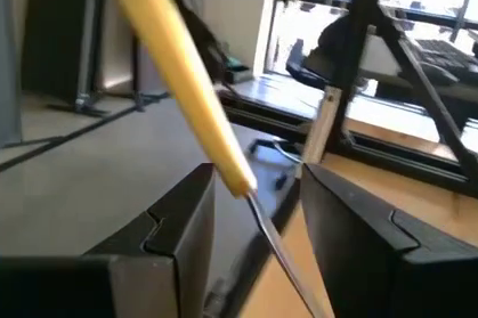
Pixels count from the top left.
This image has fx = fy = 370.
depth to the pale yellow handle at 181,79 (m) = 0.102
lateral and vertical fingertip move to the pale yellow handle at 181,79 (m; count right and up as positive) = [-0.023, 0.029]
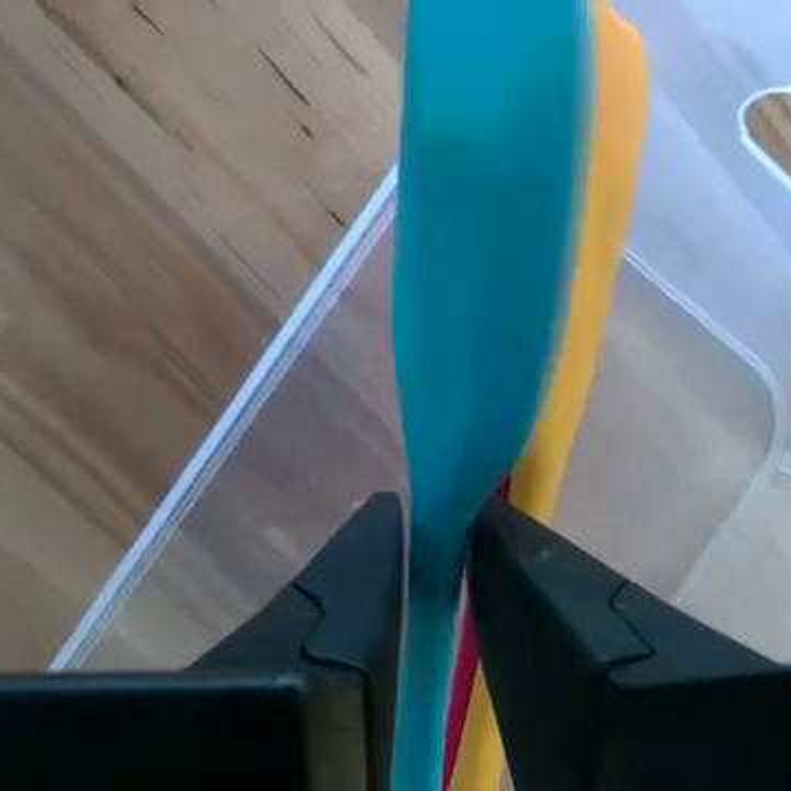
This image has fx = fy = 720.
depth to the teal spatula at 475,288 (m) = 0.085
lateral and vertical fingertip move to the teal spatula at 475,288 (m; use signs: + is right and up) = [0.002, 0.038]
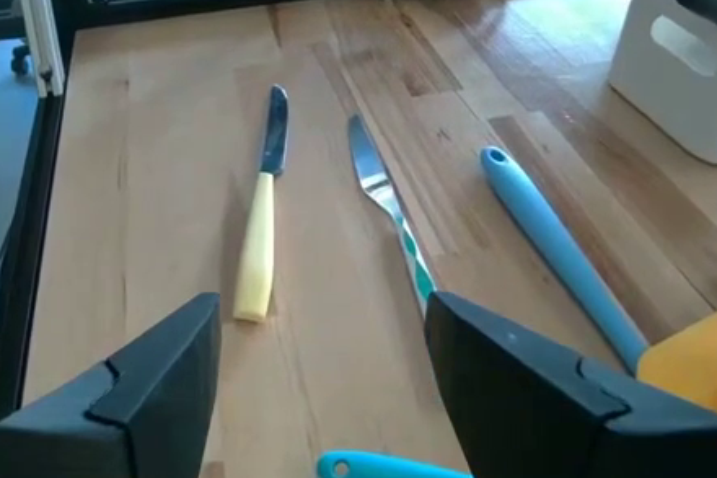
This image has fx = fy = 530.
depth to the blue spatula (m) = 0.295
